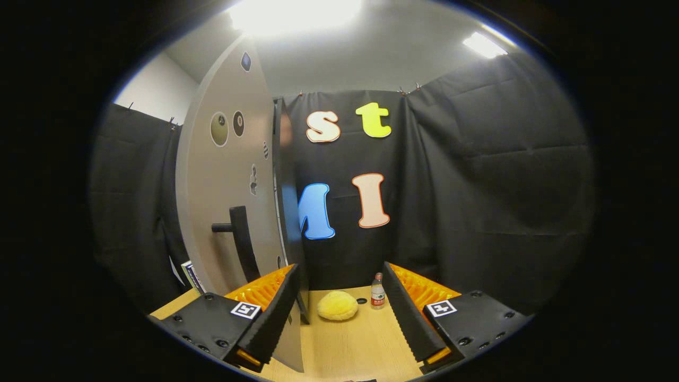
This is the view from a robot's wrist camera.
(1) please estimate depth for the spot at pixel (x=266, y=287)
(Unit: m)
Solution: 0.097 metres
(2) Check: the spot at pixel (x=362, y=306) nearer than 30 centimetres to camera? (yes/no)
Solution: no
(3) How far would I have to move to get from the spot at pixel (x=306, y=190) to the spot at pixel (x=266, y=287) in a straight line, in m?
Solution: 0.764 metres
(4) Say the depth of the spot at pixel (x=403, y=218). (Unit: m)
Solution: 0.846 metres
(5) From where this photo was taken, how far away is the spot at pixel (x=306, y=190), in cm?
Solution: 84.0 centimetres
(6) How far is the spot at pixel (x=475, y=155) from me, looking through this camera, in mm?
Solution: 528 millimetres
